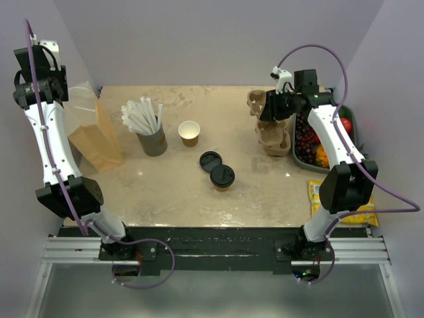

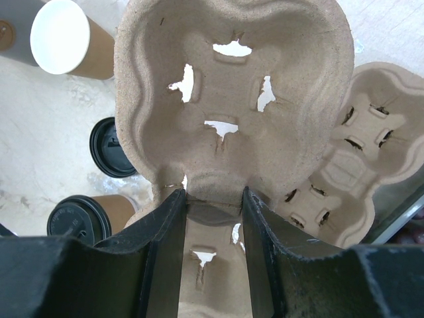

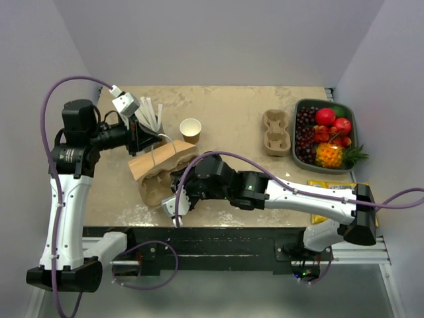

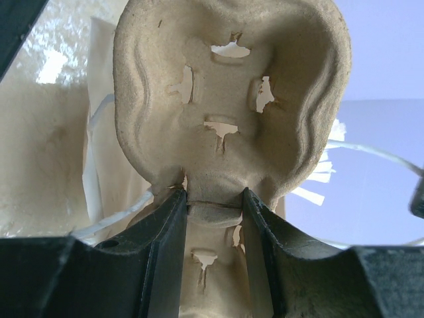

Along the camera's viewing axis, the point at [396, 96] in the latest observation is 714 mm out.
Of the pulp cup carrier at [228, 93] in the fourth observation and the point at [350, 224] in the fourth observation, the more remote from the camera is the point at [350, 224] in the fourth observation.
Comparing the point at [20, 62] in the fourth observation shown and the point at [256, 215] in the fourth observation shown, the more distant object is the point at [20, 62] in the fourth observation shown.
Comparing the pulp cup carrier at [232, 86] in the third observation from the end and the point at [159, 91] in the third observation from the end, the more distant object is the pulp cup carrier at [232, 86] in the third observation from the end.
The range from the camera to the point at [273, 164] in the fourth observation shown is 143 mm.
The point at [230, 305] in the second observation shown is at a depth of 169 mm.
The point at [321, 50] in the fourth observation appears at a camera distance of 112 mm.
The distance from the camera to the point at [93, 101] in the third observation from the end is 412 mm.
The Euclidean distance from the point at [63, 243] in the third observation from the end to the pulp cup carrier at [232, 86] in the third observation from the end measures 130 mm.
